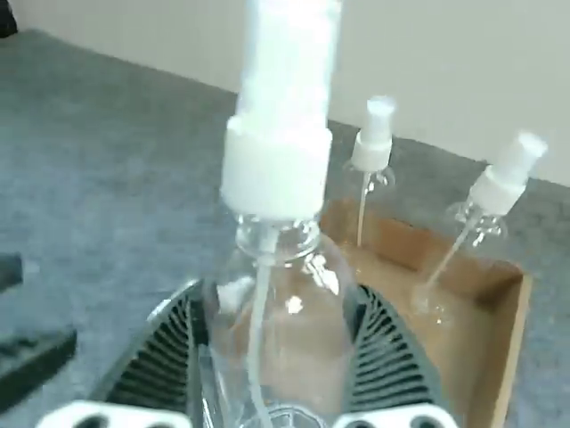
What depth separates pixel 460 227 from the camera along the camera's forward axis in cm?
23.8

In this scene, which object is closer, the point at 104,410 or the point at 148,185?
the point at 104,410

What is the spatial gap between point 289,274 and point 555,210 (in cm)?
36.2

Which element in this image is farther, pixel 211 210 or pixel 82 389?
pixel 211 210

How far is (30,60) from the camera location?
1.815 ft

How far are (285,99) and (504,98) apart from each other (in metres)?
0.36

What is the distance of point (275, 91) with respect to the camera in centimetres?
8.0

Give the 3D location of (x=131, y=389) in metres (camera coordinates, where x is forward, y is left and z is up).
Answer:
(0.080, 0.033, -0.035)

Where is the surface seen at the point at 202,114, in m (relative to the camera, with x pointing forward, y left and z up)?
(0.467, 0.108, 0.116)

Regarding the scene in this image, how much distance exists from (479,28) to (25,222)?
1.390ft

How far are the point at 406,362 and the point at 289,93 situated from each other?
0.06 m

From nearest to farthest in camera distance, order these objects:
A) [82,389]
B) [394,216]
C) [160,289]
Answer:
[82,389] < [160,289] < [394,216]

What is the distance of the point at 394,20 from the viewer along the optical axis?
0.38 m

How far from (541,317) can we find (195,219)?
28.1 cm

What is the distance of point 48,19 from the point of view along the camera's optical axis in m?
0.58

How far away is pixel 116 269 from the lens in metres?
0.31

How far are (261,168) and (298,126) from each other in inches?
0.47

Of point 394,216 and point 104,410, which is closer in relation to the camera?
point 104,410

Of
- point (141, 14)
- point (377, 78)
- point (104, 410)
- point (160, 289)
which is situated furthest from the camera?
point (141, 14)

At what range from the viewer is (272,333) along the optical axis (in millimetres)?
104

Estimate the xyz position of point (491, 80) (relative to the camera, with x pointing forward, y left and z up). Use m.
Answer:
(0.372, -0.180, 0.123)

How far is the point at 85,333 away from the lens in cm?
27.3

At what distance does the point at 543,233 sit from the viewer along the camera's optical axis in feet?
1.16
